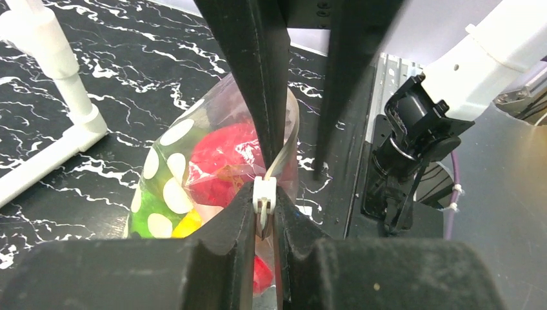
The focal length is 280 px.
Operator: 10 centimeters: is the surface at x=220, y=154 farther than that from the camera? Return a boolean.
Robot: True
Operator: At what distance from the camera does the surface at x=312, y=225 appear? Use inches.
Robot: Looks like 3.6 inches.
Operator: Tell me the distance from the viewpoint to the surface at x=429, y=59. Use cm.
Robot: Estimated at 57.8 centimeters.
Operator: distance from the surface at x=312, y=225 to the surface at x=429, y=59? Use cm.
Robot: It's about 62.8 centimeters.
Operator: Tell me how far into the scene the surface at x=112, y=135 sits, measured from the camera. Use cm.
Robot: The depth is 39.8 centimeters.
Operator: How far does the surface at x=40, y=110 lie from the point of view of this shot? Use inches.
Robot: Its depth is about 16.0 inches.
